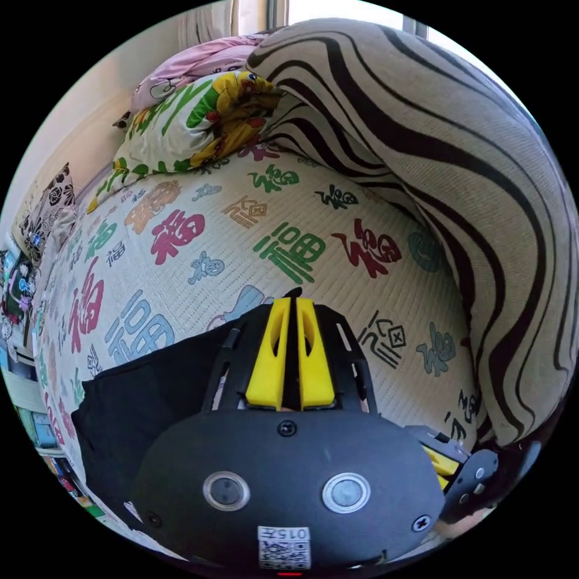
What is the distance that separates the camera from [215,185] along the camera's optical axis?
0.396 meters

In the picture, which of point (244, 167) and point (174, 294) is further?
point (244, 167)

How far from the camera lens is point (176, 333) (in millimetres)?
245

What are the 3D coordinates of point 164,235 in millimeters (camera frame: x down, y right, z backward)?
(-142, -304, -325)

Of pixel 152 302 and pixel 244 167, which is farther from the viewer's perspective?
pixel 244 167

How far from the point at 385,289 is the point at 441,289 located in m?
0.168

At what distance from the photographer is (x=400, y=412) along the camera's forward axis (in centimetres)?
20.7

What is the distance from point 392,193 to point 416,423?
1.729 feet

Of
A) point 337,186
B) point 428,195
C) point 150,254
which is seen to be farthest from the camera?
point 337,186

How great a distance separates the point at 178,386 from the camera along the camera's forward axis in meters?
0.206

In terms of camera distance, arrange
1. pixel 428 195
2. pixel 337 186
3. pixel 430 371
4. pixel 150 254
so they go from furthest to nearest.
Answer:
pixel 337 186, pixel 150 254, pixel 430 371, pixel 428 195

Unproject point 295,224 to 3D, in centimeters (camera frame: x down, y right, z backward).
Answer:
(-15.0, 0.7, -34.2)

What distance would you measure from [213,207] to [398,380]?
1.741 feet

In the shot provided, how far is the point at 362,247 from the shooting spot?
1.077 ft

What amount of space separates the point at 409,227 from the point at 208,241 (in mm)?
496

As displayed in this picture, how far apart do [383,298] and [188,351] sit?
1.132 ft

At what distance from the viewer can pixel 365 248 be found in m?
0.327

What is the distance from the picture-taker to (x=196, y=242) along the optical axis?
316 mm

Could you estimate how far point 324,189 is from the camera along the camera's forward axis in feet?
1.308

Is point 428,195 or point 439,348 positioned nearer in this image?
point 428,195

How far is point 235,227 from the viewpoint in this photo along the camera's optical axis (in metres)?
0.332

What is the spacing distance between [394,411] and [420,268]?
300mm

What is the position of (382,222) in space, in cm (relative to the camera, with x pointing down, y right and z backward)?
(-18.0, 22.5, -36.4)
